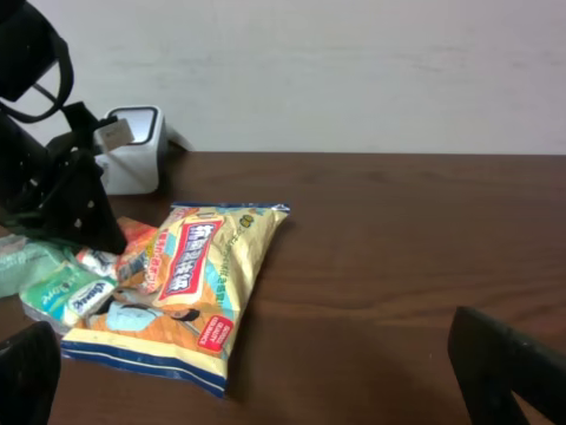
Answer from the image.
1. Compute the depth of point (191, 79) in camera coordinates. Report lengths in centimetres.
54.2
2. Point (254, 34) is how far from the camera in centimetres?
50.6
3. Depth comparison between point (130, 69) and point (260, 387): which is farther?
point (130, 69)
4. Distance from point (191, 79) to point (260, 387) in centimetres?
43.5
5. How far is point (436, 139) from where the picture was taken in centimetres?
57.7
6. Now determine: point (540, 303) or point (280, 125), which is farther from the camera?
point (280, 125)
